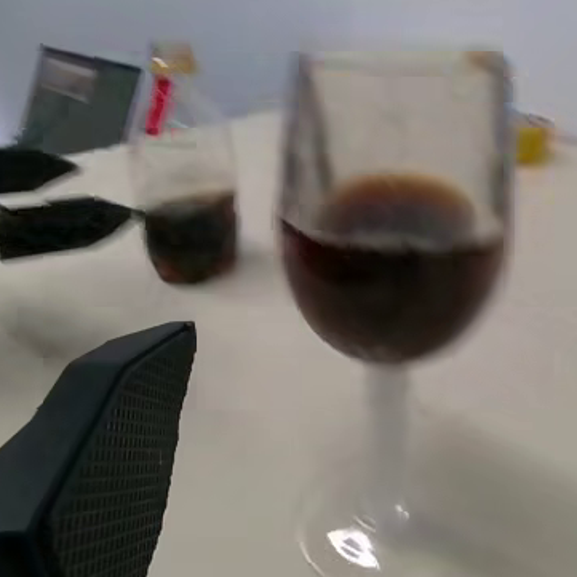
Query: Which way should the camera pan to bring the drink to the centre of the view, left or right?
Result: left
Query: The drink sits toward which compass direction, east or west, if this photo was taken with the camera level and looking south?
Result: east
